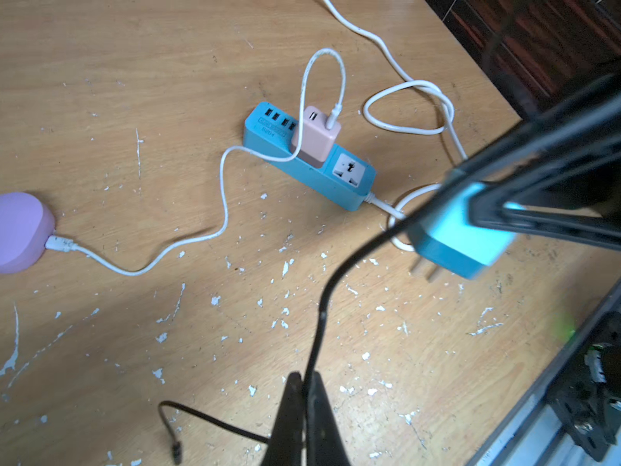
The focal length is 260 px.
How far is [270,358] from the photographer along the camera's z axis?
0.231m

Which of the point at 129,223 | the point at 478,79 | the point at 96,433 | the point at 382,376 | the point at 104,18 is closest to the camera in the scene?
the point at 96,433

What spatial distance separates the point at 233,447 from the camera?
0.653 feet

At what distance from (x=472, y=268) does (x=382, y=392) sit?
16.8 cm

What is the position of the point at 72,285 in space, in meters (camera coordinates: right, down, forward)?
(-0.197, 0.041, 0.206)

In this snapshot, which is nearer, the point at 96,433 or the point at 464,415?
the point at 96,433

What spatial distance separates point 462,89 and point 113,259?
1.976 feet

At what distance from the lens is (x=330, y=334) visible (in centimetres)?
25.6

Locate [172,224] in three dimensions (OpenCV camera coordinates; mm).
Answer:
(-135, -7, 249)

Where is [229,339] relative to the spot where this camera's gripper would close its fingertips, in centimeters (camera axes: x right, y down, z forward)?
(-6.7, 3.7, 13.2)

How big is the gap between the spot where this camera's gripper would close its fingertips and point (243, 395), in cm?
15.0

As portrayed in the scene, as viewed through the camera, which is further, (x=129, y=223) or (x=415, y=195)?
(x=415, y=195)

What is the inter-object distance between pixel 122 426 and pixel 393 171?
1.236ft

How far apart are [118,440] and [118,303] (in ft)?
0.304

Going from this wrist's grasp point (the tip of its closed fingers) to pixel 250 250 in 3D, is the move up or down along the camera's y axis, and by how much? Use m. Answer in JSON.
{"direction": "up", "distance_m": 0.035}

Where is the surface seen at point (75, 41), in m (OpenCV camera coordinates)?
(-0.274, -0.208, 0.293)

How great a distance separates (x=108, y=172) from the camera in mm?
249

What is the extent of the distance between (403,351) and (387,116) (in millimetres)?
312

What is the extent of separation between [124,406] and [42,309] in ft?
0.316

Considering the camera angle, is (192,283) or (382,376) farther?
(382,376)

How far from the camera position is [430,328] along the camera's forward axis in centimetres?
29.4

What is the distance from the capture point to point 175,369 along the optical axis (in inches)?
8.11

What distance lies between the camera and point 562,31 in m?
0.493

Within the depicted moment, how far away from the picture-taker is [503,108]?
1.724ft

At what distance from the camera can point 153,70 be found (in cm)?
31.1

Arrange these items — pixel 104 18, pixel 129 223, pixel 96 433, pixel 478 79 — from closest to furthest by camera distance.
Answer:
pixel 96 433, pixel 129 223, pixel 104 18, pixel 478 79

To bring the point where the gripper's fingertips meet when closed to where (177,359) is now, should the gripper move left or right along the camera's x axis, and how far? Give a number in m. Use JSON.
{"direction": "left", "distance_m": 0.105}
